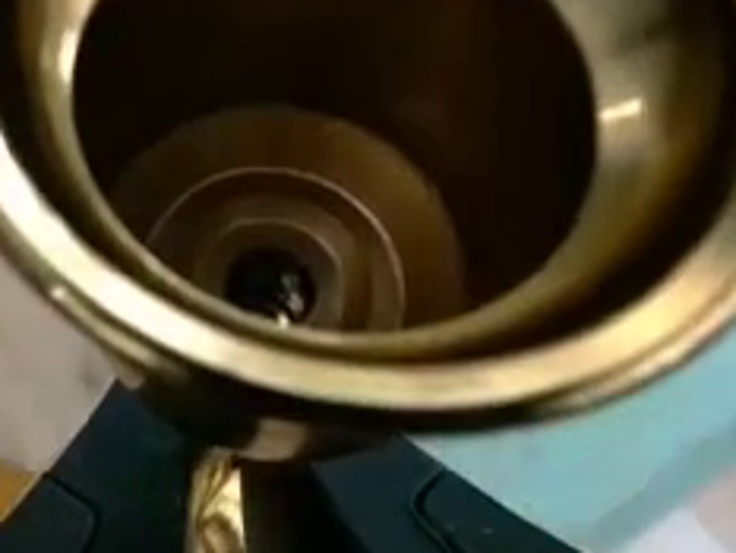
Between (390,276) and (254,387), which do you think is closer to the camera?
(254,387)

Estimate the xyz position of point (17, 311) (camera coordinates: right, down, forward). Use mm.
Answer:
(-169, 17, 476)

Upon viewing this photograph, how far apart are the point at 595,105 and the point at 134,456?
0.158 feet

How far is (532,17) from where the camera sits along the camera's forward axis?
0.309 feet

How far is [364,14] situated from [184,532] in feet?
0.176

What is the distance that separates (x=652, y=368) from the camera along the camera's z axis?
6.7 centimetres

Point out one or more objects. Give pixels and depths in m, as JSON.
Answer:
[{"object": "gold candlestick", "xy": [368, 77], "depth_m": 0.104}]

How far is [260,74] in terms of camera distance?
103mm

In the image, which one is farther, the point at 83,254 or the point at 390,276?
the point at 390,276

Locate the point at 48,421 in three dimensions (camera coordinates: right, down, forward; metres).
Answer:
(-0.144, 0.067, 0.451)

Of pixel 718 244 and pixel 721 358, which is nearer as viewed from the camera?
pixel 718 244

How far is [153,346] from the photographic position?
5.8 centimetres

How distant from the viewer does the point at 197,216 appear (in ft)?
0.342

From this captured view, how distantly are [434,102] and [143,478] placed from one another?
48mm

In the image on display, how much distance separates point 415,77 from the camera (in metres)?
0.102

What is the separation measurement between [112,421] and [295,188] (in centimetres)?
3.5

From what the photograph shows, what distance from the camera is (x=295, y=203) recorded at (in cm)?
10.7

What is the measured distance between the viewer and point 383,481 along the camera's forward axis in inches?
3.03
